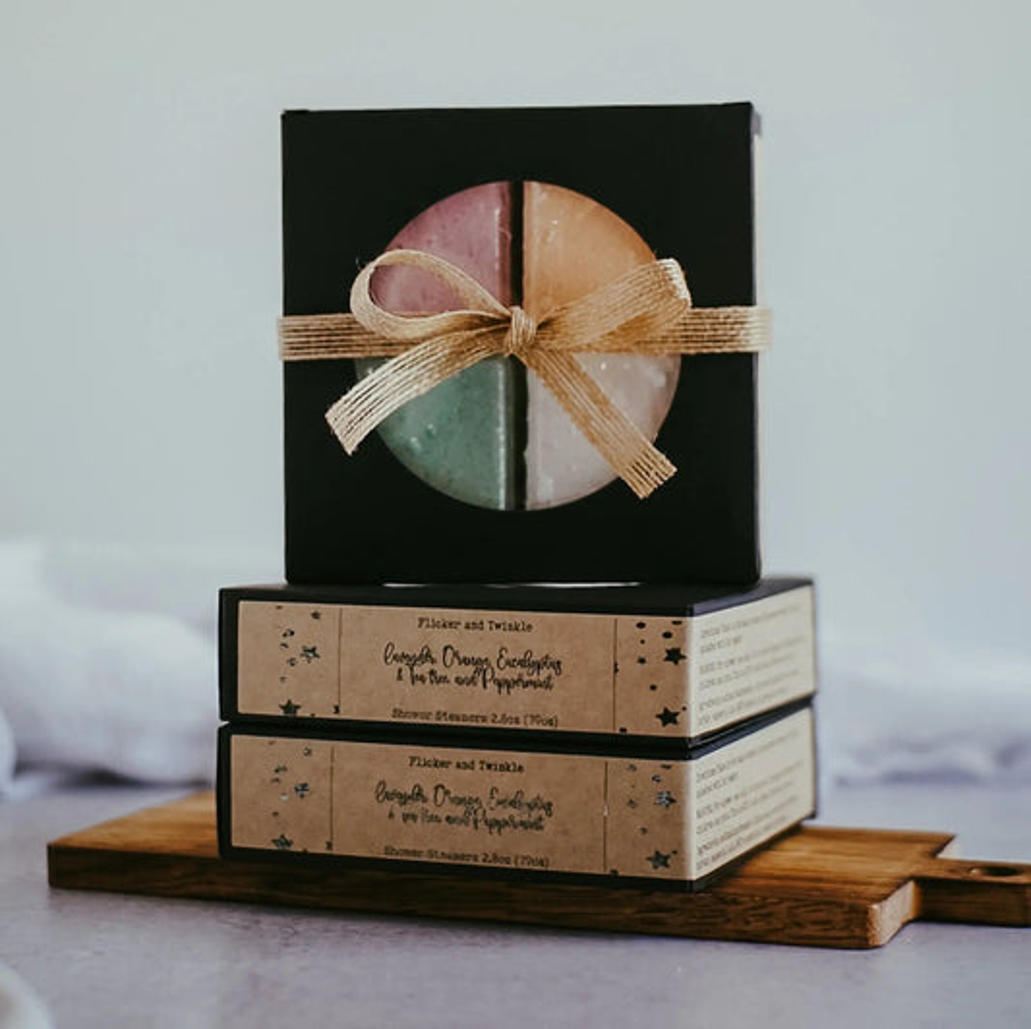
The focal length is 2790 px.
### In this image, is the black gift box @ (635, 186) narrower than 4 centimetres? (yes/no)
no

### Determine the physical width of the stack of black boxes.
10.4 centimetres

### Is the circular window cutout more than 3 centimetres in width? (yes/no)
yes

